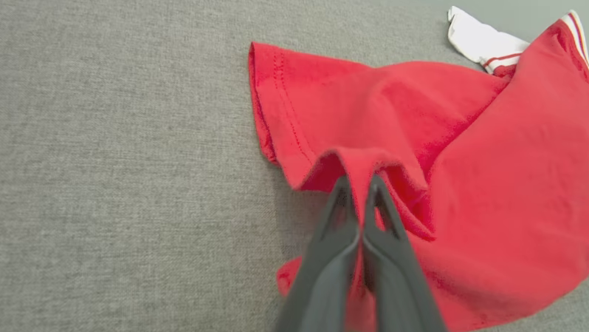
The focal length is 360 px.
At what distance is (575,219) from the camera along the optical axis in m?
0.202

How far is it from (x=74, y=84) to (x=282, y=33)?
12.8 cm

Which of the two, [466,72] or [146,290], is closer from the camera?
[146,290]

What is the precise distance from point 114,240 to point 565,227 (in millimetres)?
239

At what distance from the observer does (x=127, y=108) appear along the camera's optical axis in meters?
0.184

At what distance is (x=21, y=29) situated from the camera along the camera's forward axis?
0.195 metres

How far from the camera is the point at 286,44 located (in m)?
0.244

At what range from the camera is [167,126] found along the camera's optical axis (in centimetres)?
18.5

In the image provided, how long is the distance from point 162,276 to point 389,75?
15.2 cm

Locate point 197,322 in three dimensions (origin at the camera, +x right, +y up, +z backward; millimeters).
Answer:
(-36, -60, -143)

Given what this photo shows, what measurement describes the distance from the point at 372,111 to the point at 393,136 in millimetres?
19

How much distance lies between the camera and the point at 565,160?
21.4 centimetres

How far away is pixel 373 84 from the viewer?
19.8 cm

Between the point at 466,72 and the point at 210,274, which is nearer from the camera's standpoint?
the point at 210,274

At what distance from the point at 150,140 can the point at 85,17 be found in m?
0.089

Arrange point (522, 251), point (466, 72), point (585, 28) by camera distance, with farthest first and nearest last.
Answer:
point (585, 28), point (466, 72), point (522, 251)

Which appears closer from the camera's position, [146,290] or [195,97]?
[146,290]

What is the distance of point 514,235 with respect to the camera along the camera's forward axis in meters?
0.184

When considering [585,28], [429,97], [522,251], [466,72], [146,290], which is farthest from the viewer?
[585,28]

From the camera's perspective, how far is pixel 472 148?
0.639 ft

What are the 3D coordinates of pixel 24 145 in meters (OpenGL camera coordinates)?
(-0.110, 0.009, -0.163)

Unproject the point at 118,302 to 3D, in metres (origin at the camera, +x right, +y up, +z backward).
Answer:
(-0.064, -0.050, -0.141)
